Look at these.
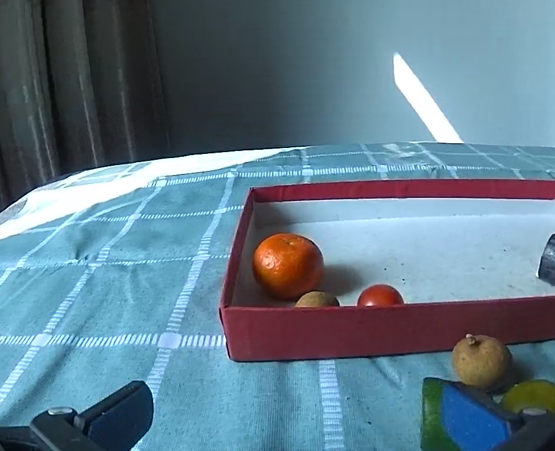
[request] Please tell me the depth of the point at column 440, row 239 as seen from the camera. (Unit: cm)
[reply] approx. 33.7 cm
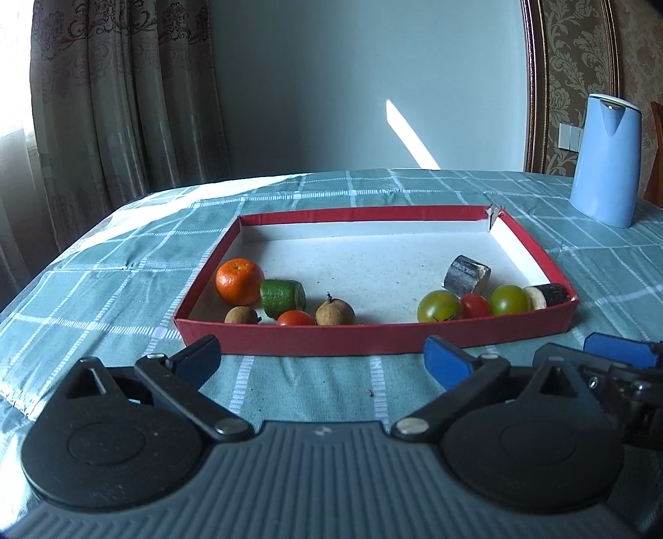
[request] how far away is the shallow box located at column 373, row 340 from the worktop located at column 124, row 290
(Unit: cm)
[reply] approx. 27.7 cm
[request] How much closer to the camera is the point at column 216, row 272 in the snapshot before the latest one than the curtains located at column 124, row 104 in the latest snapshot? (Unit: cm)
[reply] 38.4 cm
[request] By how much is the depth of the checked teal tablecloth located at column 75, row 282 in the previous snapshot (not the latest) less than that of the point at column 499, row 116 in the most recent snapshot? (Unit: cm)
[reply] 57.1 cm
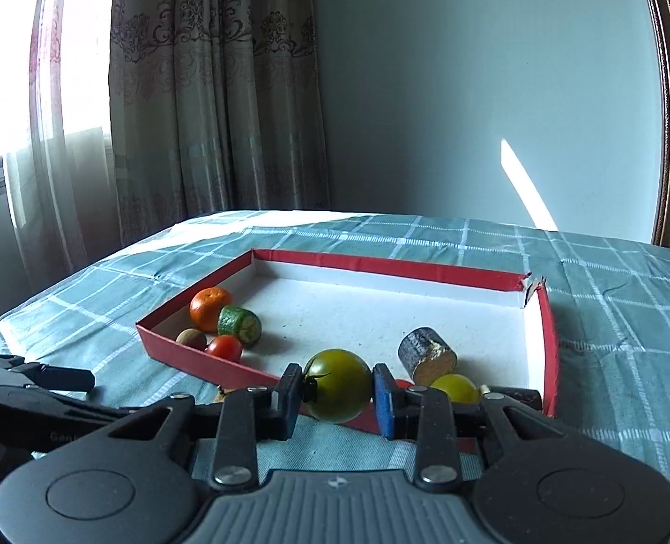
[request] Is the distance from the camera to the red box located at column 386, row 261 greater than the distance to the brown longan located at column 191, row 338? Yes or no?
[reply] yes
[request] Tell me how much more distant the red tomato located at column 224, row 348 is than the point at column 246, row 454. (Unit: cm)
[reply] approx. 19.3 cm
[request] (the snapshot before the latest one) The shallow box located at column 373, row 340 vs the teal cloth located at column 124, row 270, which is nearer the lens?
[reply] the shallow box
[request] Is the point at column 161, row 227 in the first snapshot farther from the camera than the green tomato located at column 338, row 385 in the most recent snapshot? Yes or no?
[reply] yes
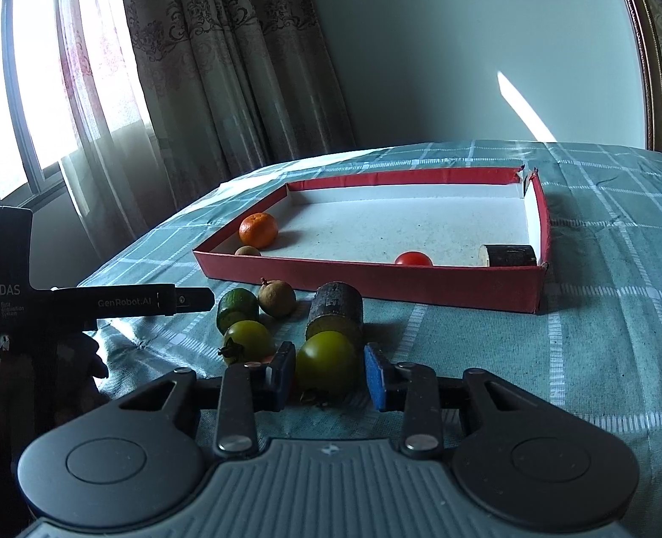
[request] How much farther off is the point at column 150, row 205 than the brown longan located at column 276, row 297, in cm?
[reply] approx. 67.0 cm
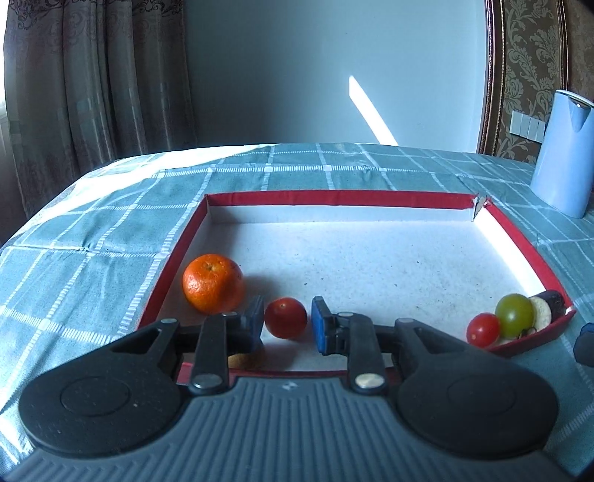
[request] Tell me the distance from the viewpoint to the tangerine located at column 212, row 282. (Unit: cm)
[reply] approx. 17.2 cm
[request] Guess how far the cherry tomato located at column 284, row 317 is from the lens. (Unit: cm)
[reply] approx. 14.4 cm
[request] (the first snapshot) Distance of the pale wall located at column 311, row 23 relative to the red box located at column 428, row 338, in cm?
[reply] approx. 112.0 cm
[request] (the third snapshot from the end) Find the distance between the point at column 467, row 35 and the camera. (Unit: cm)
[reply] approx. 89.4 cm
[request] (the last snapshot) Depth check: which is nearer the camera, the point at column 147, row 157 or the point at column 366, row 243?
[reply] the point at column 366, row 243
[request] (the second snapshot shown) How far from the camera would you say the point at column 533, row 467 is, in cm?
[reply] approx. 3.9 cm
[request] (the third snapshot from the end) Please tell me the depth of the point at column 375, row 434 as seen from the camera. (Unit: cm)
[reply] approx. 19.8 cm
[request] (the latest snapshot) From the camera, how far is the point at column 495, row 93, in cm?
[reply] approx. 68.1 cm
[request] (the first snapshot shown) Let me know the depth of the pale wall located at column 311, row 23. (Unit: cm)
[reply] approx. 113.9 cm
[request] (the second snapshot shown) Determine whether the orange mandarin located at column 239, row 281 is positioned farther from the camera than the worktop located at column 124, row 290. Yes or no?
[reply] no
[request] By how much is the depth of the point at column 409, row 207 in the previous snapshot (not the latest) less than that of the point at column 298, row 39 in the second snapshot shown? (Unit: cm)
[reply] 62.1 cm
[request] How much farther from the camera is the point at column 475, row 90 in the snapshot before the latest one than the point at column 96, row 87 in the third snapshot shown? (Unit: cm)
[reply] 20.9 cm
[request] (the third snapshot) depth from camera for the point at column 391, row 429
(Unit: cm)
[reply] approx. 8.9 cm
